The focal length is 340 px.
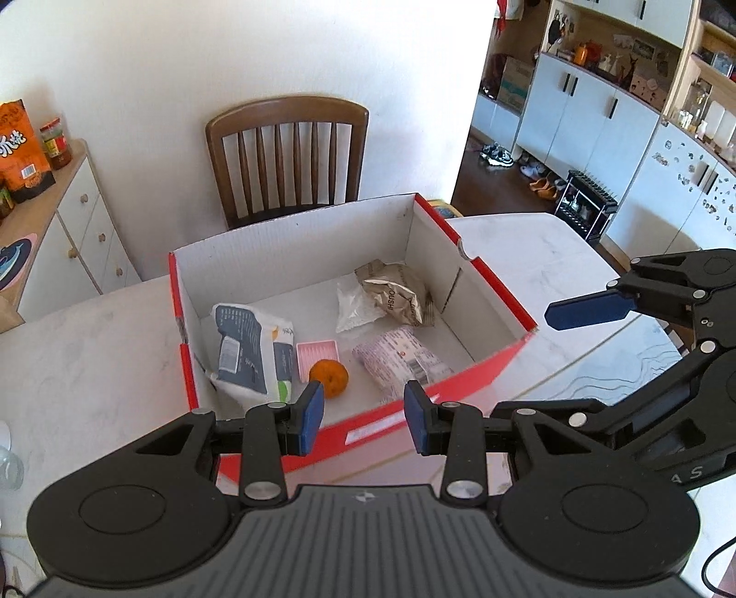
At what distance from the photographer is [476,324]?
0.341m

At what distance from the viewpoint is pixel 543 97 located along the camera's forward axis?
183.0 centimetres

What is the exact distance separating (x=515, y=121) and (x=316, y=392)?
2.763 meters

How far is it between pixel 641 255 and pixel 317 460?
2204mm

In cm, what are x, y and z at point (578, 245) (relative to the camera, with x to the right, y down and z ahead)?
(39.3, -11.1, 53.4)

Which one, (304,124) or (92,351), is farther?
(304,124)

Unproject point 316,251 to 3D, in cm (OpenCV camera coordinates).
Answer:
(-5.2, -6.1, 37.6)

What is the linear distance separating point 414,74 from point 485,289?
927 millimetres

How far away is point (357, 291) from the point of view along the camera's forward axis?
0.386 meters

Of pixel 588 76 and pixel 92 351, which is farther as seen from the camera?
pixel 588 76

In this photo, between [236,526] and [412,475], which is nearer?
[236,526]

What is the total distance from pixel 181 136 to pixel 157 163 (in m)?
0.111

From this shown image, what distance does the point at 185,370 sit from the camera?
0.720 feet

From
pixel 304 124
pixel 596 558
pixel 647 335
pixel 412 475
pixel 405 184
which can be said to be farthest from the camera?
pixel 405 184

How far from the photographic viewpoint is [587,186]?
169.1 centimetres

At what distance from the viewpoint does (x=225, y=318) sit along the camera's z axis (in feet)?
0.978

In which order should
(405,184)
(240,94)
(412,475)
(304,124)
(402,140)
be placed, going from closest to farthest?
(412,475) < (240,94) < (304,124) < (402,140) < (405,184)

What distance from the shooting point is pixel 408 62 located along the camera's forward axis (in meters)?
0.861

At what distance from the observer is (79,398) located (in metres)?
0.284

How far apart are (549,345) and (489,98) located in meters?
2.712

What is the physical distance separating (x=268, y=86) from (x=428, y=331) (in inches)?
32.15

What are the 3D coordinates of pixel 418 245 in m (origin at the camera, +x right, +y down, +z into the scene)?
(0.066, -0.073, 0.407)

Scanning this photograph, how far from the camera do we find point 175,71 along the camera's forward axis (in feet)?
2.072
